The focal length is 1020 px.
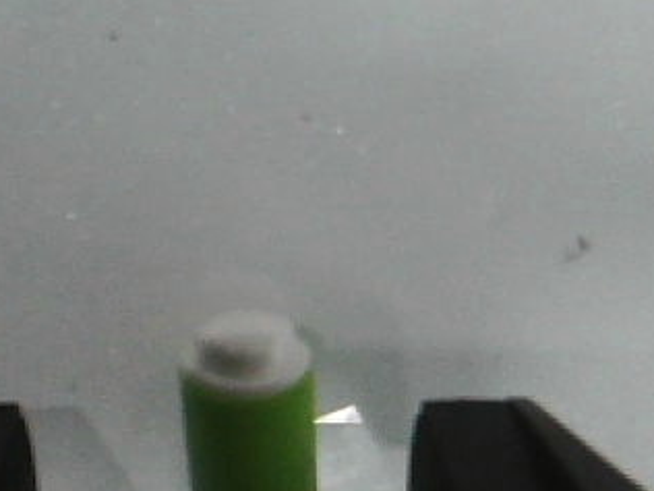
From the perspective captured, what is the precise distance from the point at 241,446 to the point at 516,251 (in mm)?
42

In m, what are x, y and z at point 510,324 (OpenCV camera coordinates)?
(0.023, 0.010, 0.133)

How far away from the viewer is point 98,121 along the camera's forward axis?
0.117 metres

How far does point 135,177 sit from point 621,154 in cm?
5.8

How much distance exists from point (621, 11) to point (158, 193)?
0.190 ft

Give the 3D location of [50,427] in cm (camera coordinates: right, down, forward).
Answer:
(-3.5, 2.3, 12.8)

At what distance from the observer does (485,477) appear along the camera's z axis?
0.327ft

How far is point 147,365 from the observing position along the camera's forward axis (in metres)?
0.127

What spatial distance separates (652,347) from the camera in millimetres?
136

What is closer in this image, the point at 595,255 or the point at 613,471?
the point at 613,471

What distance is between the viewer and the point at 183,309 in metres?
0.126

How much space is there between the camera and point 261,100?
120mm

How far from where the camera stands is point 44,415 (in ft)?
0.418

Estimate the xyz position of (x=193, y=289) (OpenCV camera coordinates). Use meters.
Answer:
(-0.016, 0.005, 0.125)

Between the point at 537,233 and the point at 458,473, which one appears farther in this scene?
the point at 537,233

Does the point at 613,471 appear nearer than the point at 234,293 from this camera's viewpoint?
Yes

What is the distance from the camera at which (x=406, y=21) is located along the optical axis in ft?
0.392

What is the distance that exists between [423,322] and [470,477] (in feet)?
0.110

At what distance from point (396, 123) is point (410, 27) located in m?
0.011

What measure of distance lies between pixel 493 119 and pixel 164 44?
4.0cm

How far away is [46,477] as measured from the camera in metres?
0.130
